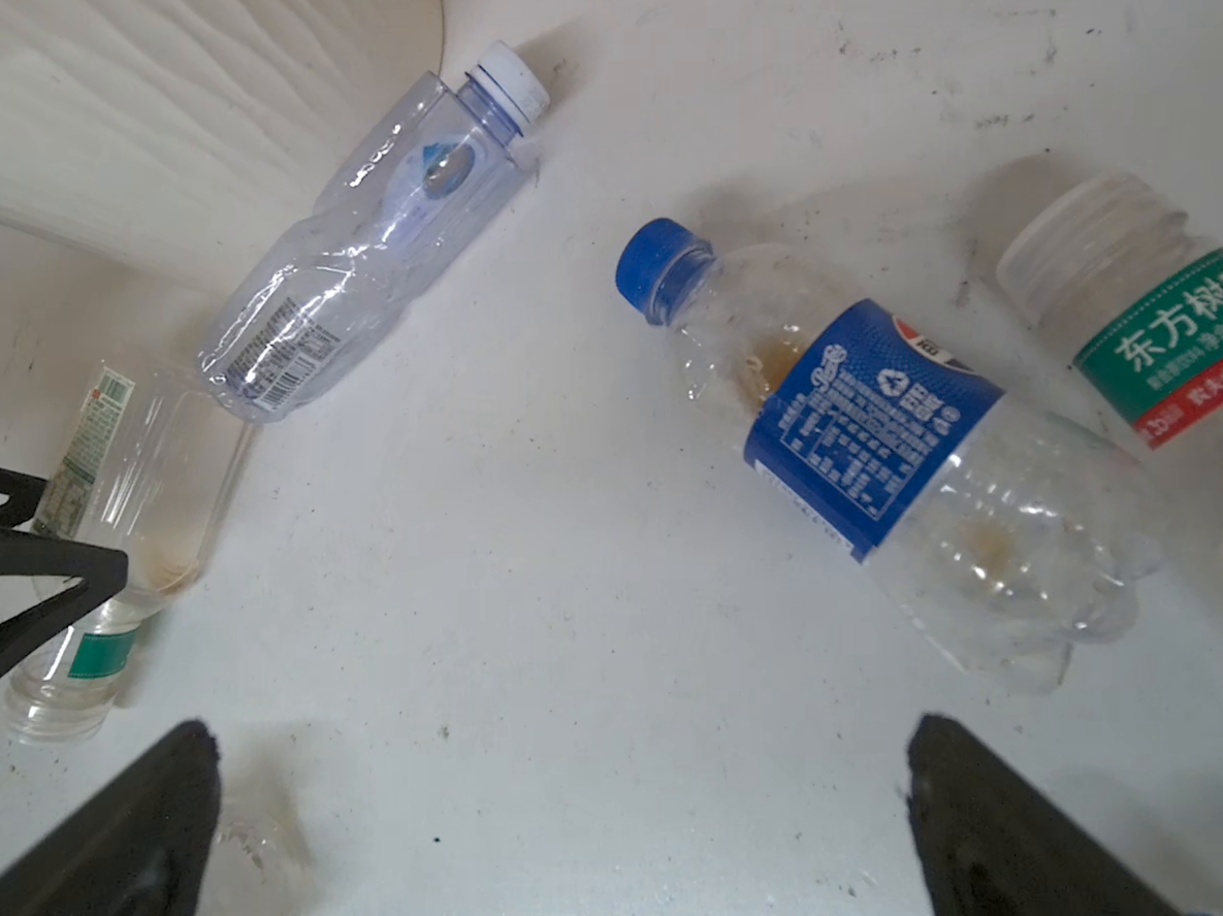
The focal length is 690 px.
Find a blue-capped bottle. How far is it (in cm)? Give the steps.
Location: (1005, 514)
Opposite edges: (820, 528), (935, 342)
Apparent size = sqrt((935 - 820)^2 + (528 - 342)^2) = 219 px
Physical size ≈ 5.4 cm
Distance from the camera = focal length * physical size / apparent size = 690 * 5.4 / 219 = 17.0 cm
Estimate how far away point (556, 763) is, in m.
0.24
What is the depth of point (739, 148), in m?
0.27
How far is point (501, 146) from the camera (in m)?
0.28
